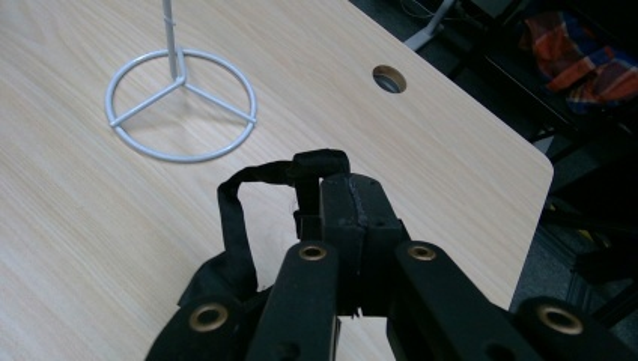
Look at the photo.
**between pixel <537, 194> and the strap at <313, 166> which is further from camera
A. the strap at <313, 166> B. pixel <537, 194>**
B

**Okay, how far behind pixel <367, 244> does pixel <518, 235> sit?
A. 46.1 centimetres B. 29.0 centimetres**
B

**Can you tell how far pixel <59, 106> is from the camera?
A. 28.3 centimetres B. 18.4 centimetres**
A

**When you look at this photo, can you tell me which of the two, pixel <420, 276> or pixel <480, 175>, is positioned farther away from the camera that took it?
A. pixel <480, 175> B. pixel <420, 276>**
A

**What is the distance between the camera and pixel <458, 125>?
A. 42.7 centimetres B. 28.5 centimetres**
A

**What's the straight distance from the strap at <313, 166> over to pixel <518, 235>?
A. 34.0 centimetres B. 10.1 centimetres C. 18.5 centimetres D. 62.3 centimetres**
A

